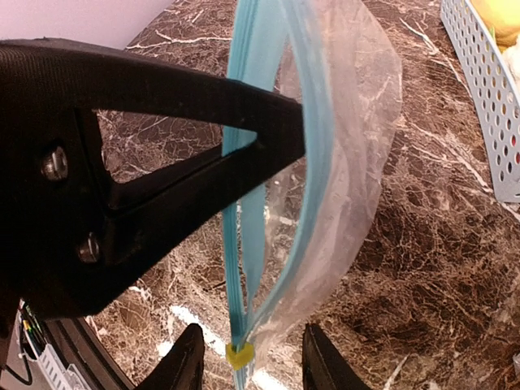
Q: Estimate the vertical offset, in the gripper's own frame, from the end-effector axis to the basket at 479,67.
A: 11.9 cm up
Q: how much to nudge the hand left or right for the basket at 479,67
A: 21.6 cm right
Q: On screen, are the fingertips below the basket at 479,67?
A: yes
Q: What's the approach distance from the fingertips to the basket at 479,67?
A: 15.8 cm
